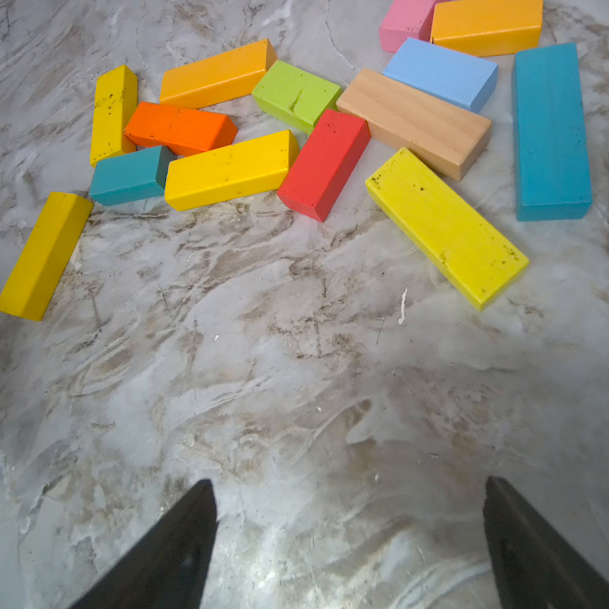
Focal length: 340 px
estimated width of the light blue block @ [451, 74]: 3 cm
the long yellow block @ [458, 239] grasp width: 3 cm
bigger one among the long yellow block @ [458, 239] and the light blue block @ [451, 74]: the long yellow block
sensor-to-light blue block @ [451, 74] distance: 19 cm
